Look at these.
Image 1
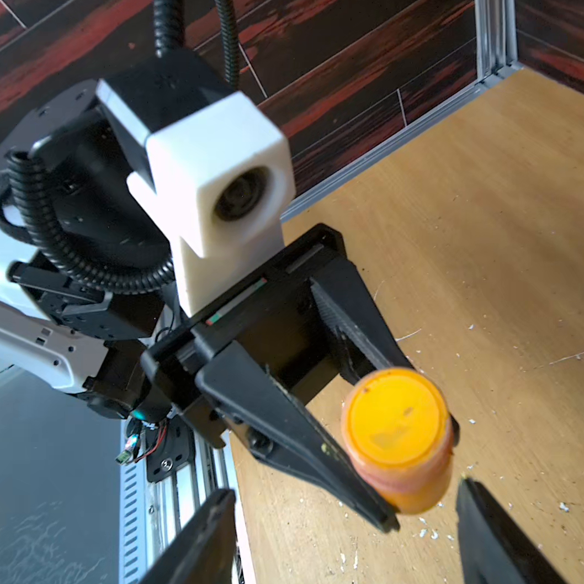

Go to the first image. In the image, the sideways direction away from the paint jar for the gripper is left.
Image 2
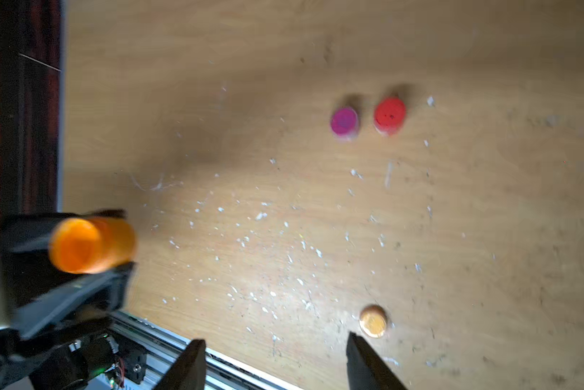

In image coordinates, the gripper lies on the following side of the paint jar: right.
